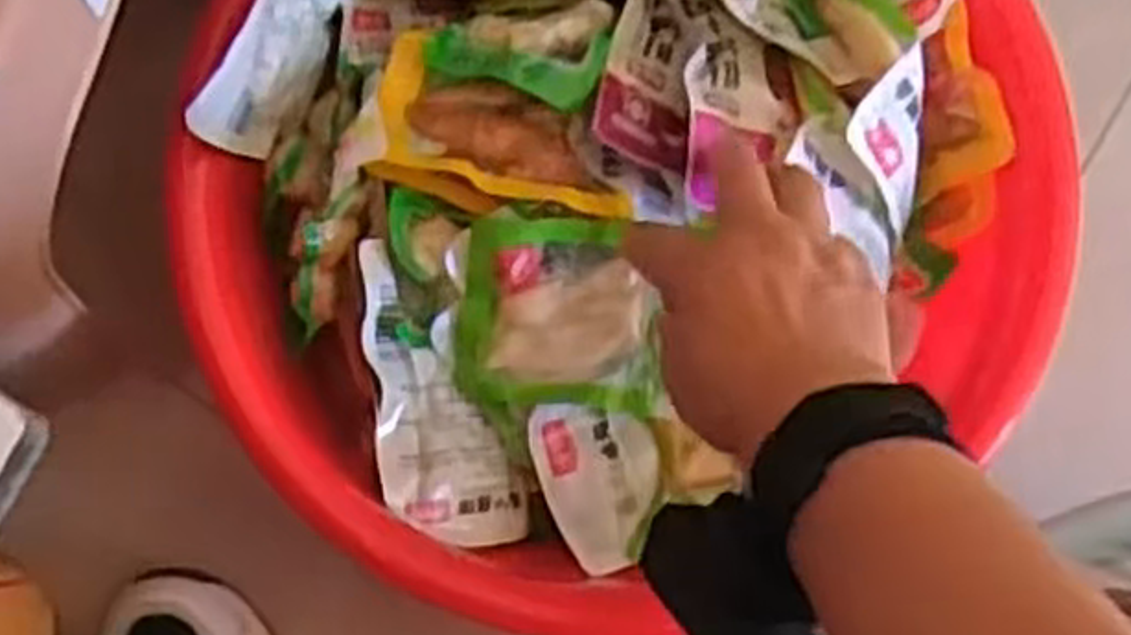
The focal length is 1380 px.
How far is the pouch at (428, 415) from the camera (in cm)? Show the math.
Edge pixels: (356, 252), (528, 534)
True span ~ 14.3 cm
Span in pixels = sqrt((528 - 356)**2 + (534 - 252)**2) = 330 px
Depth = focal length * true span / span in pixels = 1380 * 14.3 / 330 = 59.8 cm
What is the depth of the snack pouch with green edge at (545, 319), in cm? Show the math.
Edge pixels: (517, 214), (517, 425)
True span ~ 8.9 cm
Span in pixels = 425 - 214 = 211 px
Depth = focal length * true span / span in pixels = 1380 * 8.9 / 211 = 58.2 cm
